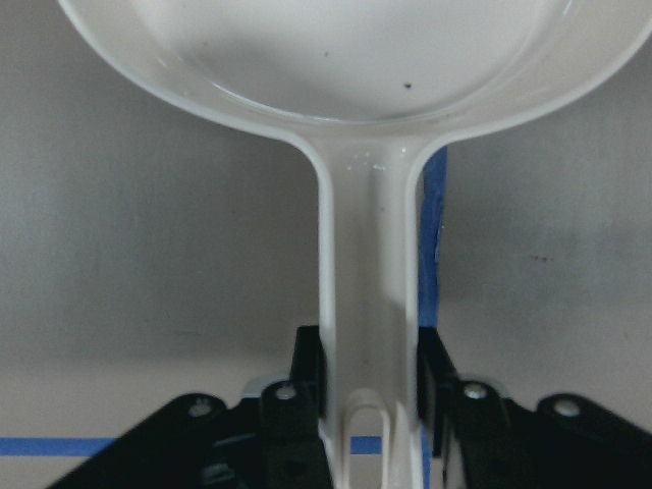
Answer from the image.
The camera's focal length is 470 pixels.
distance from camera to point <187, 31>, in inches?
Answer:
7.3 in
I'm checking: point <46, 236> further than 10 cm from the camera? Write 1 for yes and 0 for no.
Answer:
1
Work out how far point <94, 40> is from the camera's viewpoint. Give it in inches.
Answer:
5.8 in
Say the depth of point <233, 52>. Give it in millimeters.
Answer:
188 mm
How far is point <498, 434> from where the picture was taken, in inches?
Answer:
3.7 in
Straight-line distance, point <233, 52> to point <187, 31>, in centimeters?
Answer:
1.9 cm
